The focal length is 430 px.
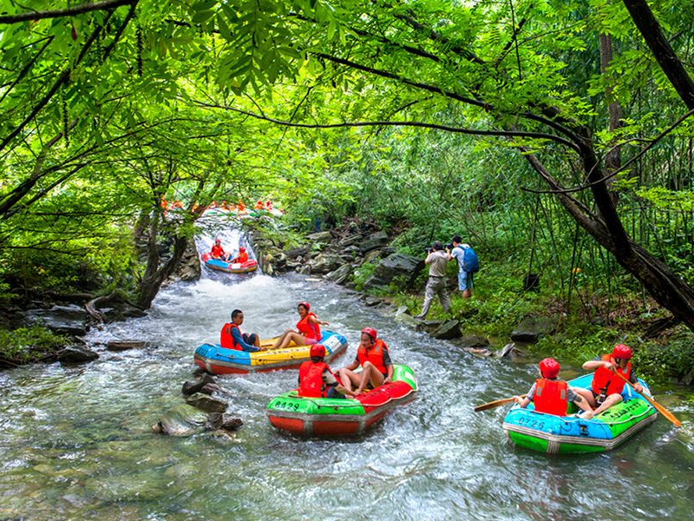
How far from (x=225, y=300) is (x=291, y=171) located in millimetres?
6691

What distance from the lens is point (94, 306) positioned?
10.3m

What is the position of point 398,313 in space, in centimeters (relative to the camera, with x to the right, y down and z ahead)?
(130, 132, 1076)

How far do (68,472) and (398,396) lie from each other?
363 cm

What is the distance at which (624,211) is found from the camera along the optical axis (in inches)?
239

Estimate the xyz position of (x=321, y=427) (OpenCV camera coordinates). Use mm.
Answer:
(-292, 1934, 4992)

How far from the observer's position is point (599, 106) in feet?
18.7

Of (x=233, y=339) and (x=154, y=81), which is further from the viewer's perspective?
(x=233, y=339)

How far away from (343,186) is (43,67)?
245 inches

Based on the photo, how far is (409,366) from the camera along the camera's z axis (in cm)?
703

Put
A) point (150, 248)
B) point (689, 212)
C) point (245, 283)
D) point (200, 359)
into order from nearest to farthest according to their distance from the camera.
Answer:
point (689, 212)
point (200, 359)
point (150, 248)
point (245, 283)

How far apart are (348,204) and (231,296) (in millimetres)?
7435

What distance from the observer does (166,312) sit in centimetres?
1165

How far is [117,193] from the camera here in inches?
237

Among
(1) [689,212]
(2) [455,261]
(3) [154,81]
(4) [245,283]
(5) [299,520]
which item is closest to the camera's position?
(3) [154,81]

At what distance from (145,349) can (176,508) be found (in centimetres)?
539

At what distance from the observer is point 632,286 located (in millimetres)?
7479

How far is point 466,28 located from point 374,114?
1055 millimetres

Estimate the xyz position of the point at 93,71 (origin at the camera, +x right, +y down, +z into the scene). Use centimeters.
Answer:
(-124, -92, 214)

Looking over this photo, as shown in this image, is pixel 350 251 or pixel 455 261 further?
pixel 350 251

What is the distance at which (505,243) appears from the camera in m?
11.9

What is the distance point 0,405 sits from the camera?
5.68 m

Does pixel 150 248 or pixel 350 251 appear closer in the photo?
pixel 150 248
